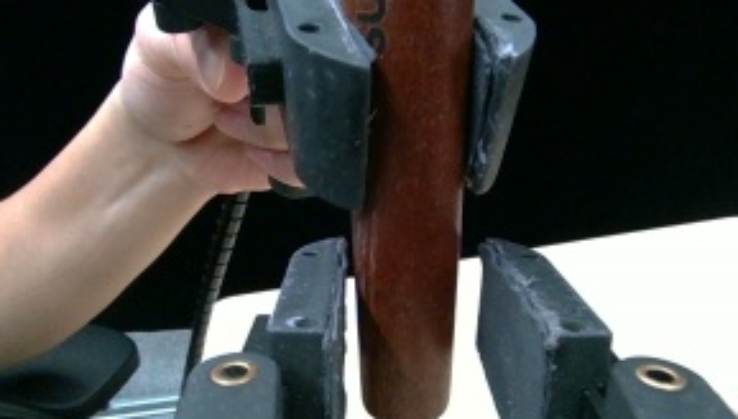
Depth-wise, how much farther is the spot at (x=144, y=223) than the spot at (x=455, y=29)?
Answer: Roughly 196 mm.
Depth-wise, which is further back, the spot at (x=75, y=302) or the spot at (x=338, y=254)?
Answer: The spot at (x=75, y=302).
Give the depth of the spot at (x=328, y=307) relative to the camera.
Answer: Roughly 77 mm.
